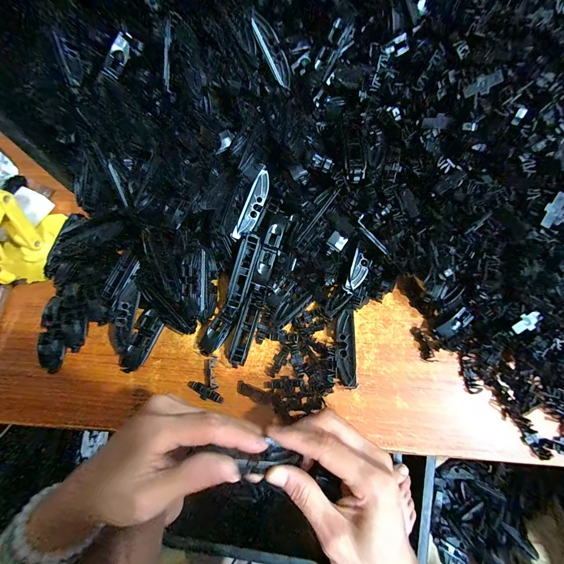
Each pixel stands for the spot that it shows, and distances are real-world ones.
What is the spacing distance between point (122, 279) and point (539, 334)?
1.354ft

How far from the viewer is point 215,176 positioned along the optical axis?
29.9 cm

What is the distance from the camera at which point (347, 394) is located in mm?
270

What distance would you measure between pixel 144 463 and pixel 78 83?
1.249 ft

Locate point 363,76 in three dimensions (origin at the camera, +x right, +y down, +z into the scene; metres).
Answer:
(0.083, -0.209, 0.282)

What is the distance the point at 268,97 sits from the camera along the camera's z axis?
310 millimetres

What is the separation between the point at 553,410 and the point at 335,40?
426mm

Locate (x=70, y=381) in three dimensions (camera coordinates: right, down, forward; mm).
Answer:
(-221, 104, 290)

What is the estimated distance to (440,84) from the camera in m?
0.242

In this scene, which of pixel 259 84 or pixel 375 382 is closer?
pixel 375 382

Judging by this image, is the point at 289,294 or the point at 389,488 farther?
the point at 289,294

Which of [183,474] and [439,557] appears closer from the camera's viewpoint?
[183,474]

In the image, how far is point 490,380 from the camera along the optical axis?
0.869ft

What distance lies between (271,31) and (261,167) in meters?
0.149

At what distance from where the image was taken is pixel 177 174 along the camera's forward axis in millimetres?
296

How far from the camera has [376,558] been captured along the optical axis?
162 mm

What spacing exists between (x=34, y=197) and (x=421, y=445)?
1.667 feet

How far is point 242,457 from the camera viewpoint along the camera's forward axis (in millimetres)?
185

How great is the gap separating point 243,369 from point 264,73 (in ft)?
1.054

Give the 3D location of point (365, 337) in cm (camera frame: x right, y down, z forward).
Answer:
(8.7, 5.8, 28.9)

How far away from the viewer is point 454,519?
0.665m

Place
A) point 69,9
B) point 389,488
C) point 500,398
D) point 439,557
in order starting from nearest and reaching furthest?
point 389,488 → point 500,398 → point 69,9 → point 439,557

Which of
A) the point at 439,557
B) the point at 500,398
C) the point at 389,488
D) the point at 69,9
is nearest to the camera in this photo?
the point at 389,488
